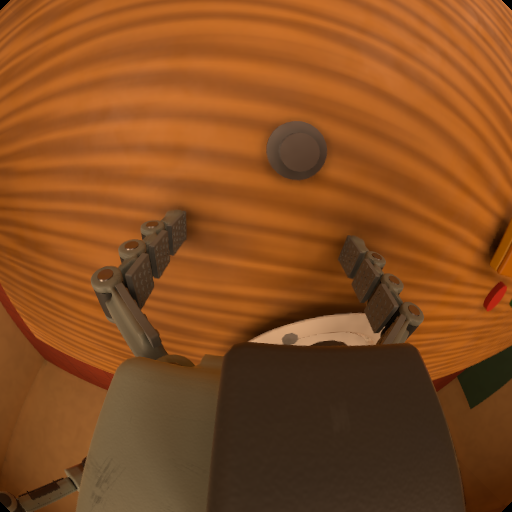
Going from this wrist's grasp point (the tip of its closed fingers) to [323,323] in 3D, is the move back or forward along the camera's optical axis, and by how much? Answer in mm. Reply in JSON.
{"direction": "forward", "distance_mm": 25}

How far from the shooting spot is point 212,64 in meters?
0.086

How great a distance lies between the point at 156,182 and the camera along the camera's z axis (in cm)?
12.7

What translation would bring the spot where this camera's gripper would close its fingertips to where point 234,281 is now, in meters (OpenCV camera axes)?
(-0.025, 0.035, 0.023)

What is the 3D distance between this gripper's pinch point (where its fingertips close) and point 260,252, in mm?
15

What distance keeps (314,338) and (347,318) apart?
5.4cm

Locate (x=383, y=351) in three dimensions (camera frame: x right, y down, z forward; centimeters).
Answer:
(1.8, 1.4, 2.5)

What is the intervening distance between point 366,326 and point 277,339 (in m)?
0.087

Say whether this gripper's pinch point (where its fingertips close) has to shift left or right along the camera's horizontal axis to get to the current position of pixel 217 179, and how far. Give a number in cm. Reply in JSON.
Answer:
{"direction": "left", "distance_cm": 3.2}

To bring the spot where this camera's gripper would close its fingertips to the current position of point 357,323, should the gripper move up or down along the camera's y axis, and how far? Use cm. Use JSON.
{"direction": "down", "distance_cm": 7.7}

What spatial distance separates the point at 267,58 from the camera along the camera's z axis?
8.5 cm

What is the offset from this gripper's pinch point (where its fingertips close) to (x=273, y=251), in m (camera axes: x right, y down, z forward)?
(0.005, 0.011, 0.007)

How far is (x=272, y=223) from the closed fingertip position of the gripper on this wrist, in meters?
0.010

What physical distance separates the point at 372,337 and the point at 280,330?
4.23 inches

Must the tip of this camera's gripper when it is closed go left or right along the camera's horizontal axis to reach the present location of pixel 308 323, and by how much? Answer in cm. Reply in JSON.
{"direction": "right", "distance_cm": 3.7}

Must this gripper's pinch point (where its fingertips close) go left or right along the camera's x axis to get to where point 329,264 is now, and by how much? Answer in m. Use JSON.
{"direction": "right", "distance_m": 0.050}

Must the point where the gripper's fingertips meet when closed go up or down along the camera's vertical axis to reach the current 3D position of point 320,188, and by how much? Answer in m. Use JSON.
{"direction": "up", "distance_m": 0.029}

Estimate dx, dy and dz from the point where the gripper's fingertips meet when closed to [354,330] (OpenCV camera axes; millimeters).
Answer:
(88, 87, 35)

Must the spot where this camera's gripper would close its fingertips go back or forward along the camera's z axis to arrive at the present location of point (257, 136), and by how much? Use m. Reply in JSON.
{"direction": "back", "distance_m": 0.037}

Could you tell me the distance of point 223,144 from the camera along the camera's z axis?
115 mm
